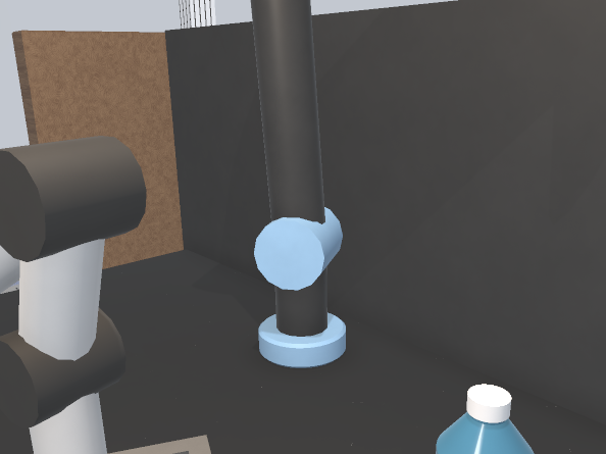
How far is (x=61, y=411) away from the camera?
388 millimetres

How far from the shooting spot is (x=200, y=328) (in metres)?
0.90

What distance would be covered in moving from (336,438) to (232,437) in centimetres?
11.1

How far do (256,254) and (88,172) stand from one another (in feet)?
1.43

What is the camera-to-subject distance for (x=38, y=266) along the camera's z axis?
344 millimetres

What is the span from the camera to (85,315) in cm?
37.1

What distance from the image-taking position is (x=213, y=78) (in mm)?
1087

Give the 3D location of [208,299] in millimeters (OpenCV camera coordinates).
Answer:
(-160, 123, 1013)

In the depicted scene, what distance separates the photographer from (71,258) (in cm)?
34.4

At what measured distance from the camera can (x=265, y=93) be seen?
0.72 metres

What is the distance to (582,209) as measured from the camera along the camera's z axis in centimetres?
61.8

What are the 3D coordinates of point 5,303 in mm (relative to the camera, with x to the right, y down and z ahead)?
(-505, 130, 1015)

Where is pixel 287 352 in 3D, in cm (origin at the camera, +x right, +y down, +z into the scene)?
(-2.1, 16.2, 76.9)

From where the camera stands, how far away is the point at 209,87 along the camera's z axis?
1102 mm
